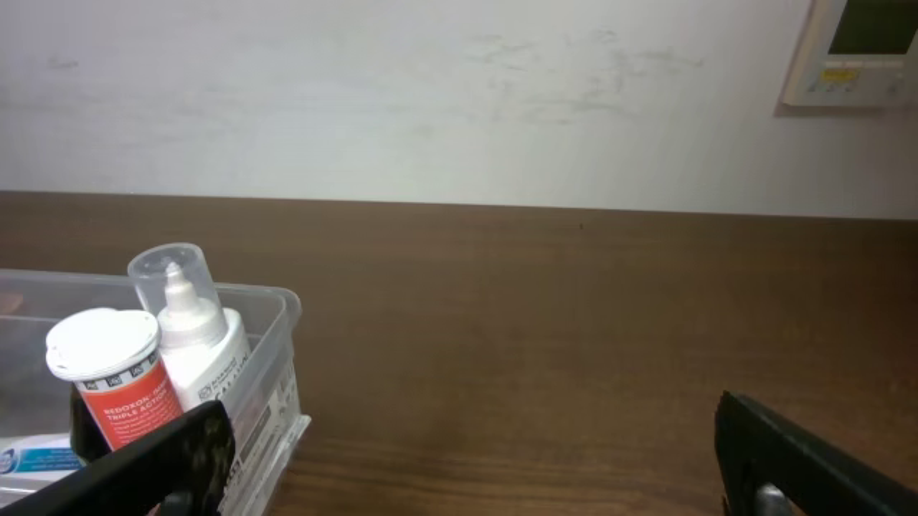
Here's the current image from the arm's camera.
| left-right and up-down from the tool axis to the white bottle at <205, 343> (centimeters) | 11.8 left, 5.7 down |
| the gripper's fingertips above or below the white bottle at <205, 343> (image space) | below |
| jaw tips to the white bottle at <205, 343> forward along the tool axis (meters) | 0.109 |
